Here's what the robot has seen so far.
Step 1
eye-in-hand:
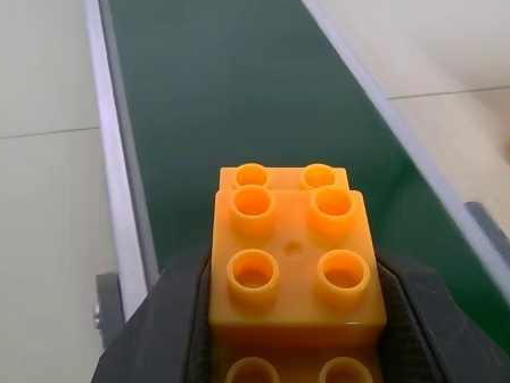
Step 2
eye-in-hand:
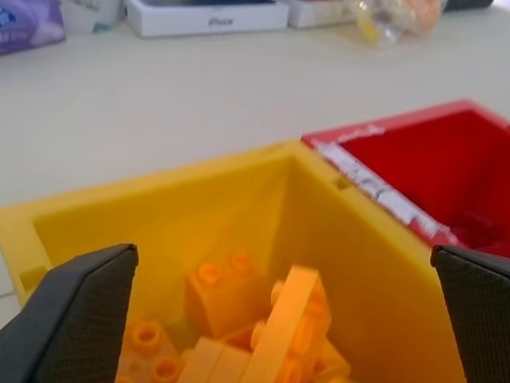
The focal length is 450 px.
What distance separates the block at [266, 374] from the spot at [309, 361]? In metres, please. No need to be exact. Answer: 0.03
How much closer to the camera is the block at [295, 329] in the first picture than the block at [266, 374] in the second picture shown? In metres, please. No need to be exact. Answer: 0.06
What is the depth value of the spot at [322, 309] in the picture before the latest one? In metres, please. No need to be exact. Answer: 0.08
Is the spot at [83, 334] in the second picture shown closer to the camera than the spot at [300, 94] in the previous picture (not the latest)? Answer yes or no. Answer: yes
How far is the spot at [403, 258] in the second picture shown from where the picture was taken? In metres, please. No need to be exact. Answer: 0.15
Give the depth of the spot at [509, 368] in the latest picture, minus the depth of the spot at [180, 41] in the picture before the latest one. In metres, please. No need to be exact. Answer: -0.10
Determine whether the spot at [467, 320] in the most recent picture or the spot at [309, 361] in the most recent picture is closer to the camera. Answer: spot at [467, 320] in the most recent picture
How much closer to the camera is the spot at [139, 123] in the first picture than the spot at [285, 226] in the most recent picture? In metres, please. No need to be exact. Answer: 0.06
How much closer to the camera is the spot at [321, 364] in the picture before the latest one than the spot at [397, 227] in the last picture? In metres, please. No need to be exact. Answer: 0.08
